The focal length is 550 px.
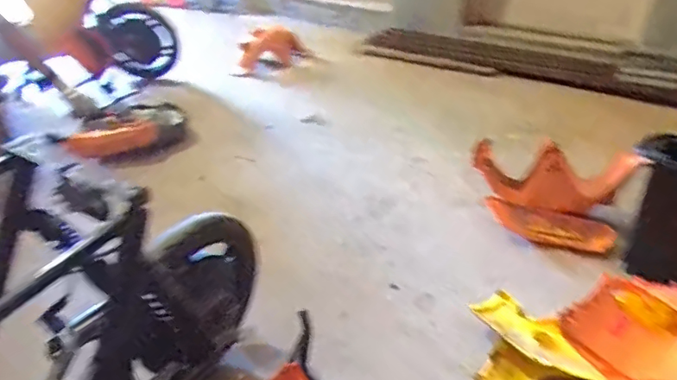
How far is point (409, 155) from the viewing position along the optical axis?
6.652ft

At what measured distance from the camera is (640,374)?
39.98 inches

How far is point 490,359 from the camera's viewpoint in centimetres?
110.7

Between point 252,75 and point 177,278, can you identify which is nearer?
point 177,278

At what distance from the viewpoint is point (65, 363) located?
34.09 inches

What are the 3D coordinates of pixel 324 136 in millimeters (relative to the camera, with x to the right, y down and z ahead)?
(-50, -190, 1926)

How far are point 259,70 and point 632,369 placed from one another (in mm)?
1736

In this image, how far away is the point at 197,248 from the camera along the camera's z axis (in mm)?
945

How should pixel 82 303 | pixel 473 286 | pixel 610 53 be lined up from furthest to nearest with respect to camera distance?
pixel 610 53
pixel 473 286
pixel 82 303

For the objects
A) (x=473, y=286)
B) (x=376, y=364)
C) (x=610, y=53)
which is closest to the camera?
(x=376, y=364)

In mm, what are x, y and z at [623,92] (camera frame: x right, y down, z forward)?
(1190, -405, 2282)

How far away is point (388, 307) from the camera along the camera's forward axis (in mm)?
1218

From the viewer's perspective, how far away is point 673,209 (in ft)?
4.29

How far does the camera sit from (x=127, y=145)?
1738 millimetres

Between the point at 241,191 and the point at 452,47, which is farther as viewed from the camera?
the point at 452,47

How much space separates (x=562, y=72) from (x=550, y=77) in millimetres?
50

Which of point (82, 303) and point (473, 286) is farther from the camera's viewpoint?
point (473, 286)

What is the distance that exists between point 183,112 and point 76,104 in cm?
34.7

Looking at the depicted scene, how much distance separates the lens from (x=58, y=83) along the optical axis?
2008mm

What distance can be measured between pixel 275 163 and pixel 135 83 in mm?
857

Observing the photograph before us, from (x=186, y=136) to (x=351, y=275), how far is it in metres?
0.95

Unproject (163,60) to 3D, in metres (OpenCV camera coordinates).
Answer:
(-0.762, -0.567, 2.386)

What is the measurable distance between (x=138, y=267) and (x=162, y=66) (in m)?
1.68
